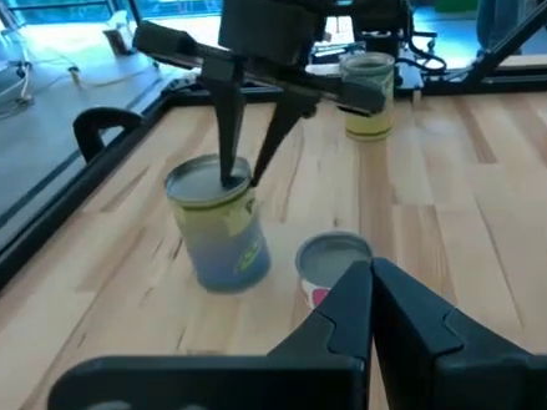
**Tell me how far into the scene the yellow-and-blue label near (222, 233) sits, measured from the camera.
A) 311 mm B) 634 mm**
A

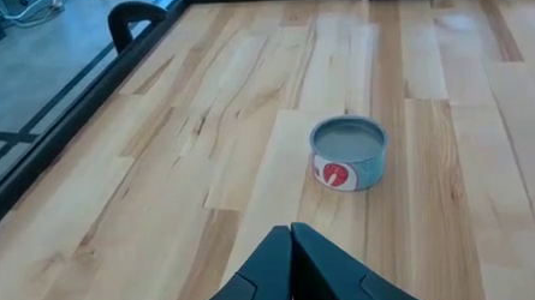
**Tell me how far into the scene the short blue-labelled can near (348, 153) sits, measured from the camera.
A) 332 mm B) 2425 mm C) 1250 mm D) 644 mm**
A

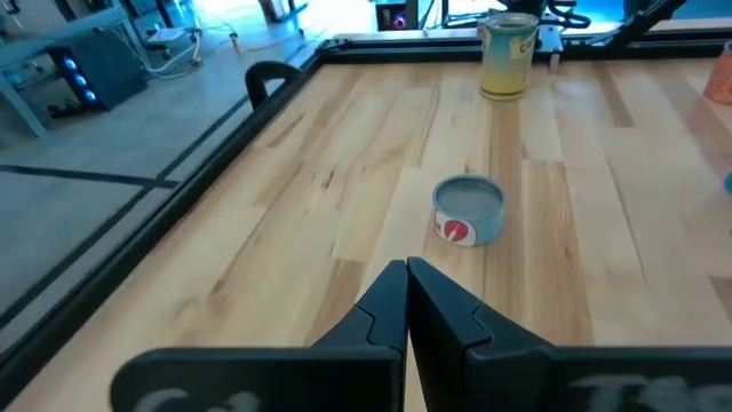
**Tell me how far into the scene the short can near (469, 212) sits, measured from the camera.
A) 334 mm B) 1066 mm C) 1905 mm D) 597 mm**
A

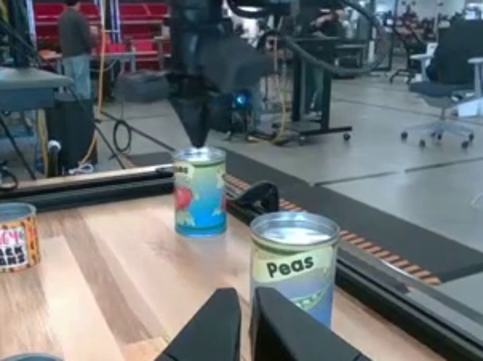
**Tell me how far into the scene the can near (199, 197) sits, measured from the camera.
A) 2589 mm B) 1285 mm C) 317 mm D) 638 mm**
D

